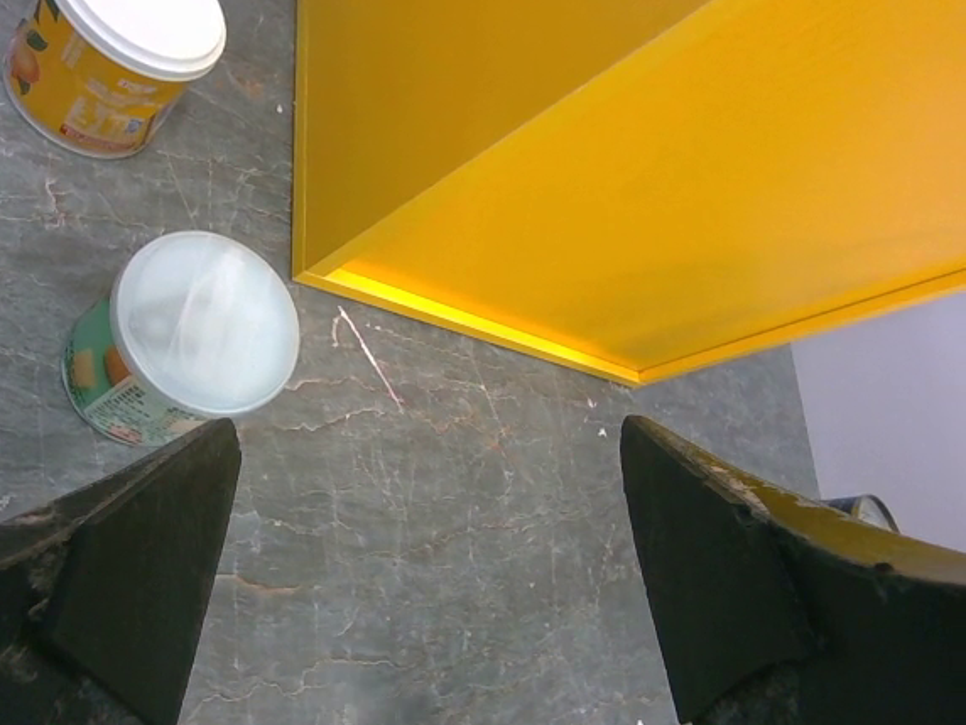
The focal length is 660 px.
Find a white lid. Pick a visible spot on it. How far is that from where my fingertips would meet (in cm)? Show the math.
Where the fingertips would meet: at (425, 429), depth ≈ 14.9 cm
White lid: at (201, 311), depth ≈ 22.8 cm
Ahead = object depth - fingertip depth = 22.8 - 14.9 = 7.9 cm
Right of the fingertips ≈ -7.9 cm
Down from the fingertips ≈ -3.0 cm
Distance = √(ahead² + right² + down²) = √(7.9² + (-7.9)² + (-3.0)²) = 11.6 cm
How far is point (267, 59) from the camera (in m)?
0.386
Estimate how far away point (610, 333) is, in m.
0.480
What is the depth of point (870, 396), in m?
0.892
